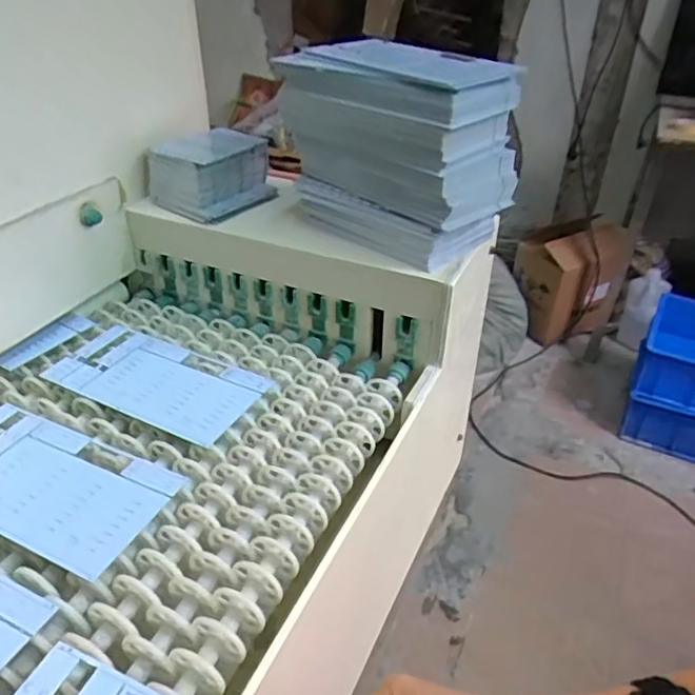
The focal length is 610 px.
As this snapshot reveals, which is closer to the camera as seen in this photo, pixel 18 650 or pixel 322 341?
pixel 18 650

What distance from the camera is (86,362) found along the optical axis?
2.097 feet

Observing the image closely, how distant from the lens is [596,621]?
136.5 centimetres

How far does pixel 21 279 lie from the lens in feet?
2.18

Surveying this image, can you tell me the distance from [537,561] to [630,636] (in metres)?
0.25

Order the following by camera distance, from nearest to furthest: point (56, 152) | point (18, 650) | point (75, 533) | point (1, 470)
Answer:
point (18, 650) < point (75, 533) < point (1, 470) < point (56, 152)

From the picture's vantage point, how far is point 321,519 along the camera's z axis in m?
0.50

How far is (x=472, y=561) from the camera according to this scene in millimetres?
1506

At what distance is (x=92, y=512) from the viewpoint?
474 millimetres

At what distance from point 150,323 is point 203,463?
0.24 m

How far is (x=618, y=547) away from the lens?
59.45 inches

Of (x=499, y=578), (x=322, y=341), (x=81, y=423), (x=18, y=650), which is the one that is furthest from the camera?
(x=499, y=578)

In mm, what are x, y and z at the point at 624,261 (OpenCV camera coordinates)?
(847, -262, 1850)

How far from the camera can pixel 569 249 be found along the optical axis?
1851mm

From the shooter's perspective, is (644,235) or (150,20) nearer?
(150,20)

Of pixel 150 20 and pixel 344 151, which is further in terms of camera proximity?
pixel 150 20

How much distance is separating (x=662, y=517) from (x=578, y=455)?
0.26m

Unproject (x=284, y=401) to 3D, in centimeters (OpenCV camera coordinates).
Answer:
(-6.2, 5.3, 59.5)

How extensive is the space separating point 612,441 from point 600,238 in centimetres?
60.3

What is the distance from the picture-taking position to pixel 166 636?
41.1cm

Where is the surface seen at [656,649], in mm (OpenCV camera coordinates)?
(667, 651, 1307)

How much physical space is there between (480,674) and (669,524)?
66.7 centimetres

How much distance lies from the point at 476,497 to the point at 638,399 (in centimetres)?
53.4
